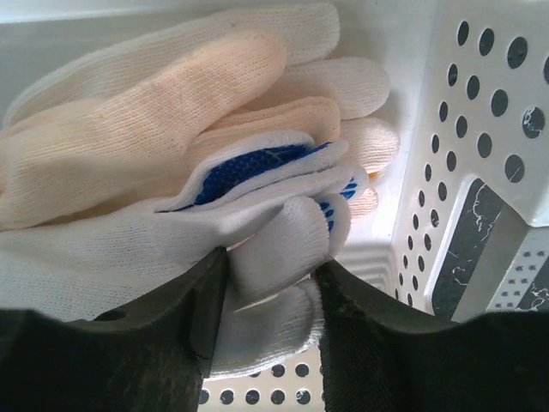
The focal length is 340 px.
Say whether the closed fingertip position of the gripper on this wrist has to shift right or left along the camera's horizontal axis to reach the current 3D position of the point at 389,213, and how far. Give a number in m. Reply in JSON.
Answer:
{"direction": "right", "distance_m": 0.068}

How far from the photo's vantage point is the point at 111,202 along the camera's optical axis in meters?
0.150

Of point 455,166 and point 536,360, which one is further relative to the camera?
point 455,166

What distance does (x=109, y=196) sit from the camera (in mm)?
146

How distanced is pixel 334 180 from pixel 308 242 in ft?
0.088

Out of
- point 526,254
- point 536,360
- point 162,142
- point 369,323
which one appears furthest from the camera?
point 162,142

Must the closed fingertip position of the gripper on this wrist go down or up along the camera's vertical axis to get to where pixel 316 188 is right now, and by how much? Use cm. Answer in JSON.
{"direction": "up", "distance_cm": 2.7}

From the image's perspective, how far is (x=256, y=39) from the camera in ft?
0.372

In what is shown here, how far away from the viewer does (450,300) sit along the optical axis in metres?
0.143

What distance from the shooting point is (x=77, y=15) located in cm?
13.6

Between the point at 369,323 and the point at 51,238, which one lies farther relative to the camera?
the point at 51,238

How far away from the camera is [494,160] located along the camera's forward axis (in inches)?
4.14

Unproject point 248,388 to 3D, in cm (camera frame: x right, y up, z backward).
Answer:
(-1.7, -11.1, -20.8)

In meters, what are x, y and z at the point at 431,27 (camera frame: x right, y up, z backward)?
(0.063, 0.074, -0.135)

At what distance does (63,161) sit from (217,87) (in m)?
0.066

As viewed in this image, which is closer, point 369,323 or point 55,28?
point 369,323

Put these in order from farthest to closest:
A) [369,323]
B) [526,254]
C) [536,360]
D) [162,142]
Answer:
[162,142], [526,254], [369,323], [536,360]

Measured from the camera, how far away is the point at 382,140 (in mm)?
145

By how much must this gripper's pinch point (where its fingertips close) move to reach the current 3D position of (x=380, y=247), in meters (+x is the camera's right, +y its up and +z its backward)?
(0.069, -0.004, -0.063)

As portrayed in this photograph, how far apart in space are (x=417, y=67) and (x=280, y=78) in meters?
0.063

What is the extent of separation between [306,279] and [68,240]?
0.102 m

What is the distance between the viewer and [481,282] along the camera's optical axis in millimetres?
122

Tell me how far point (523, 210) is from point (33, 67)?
0.198m

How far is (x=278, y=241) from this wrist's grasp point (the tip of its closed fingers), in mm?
30

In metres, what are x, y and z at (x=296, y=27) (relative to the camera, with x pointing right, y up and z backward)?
(0.008, 0.065, -0.120)

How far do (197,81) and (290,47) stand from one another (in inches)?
1.43

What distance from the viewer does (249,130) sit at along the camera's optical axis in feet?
0.423
